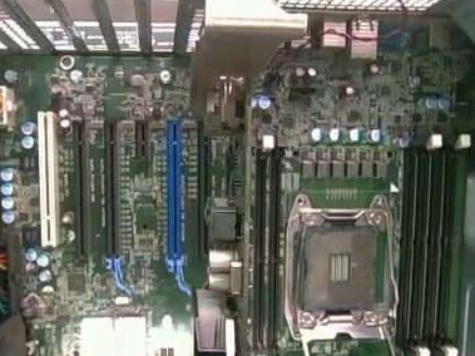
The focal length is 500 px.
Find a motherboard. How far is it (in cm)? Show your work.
Location: (328, 196)
Edges: (8, 229), (459, 234)
Size in pixels = sqrt((459 - 8)**2 + (234 - 229)**2) = 451 px
Physical size ~ 31.4 cm
Distance from the camera = focal length * physical size / size in pixels = 500 * 31.4 / 451 = 34.8 cm
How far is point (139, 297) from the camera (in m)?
0.34
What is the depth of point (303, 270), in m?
0.34
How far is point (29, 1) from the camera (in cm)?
22.6
